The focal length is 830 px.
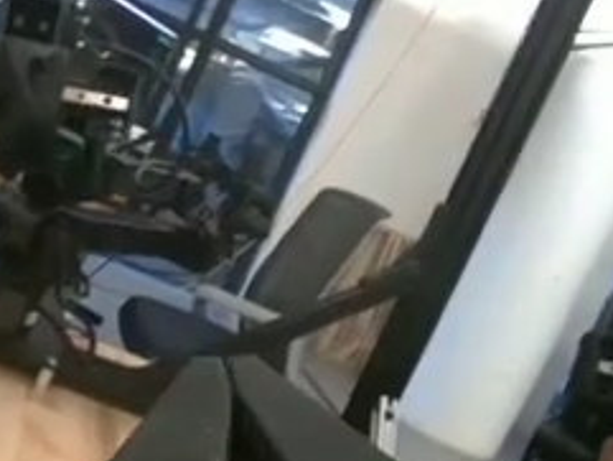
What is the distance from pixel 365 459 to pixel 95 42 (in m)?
0.666

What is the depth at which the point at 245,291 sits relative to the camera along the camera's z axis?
2.394m

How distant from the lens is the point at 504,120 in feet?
2.672

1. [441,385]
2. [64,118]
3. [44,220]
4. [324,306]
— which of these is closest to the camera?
[64,118]

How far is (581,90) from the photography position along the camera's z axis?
4.361m

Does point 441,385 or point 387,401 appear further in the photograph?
point 441,385

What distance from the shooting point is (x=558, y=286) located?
434.5 centimetres

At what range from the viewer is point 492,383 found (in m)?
4.329

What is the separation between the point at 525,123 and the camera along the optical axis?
821 millimetres

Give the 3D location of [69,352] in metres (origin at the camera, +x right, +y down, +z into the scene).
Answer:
(-0.225, 0.116, 0.759)

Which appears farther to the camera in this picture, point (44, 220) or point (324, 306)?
point (324, 306)

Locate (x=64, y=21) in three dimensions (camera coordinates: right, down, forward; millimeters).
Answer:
(-188, -163, 623)

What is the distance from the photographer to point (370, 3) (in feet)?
15.447

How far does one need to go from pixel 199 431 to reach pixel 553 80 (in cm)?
79.6

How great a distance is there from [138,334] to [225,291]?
271 millimetres

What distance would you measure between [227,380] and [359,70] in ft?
15.107

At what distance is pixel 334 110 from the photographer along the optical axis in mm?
4601

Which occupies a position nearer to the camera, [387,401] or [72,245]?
[72,245]

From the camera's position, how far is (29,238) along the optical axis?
70.5 centimetres

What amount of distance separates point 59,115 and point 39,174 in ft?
0.350

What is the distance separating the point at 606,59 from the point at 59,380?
13.392 feet

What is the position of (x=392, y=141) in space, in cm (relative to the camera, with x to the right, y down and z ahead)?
(43.9, -47.6, 458.9)

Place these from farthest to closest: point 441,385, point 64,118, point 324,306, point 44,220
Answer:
point 441,385 → point 324,306 → point 44,220 → point 64,118
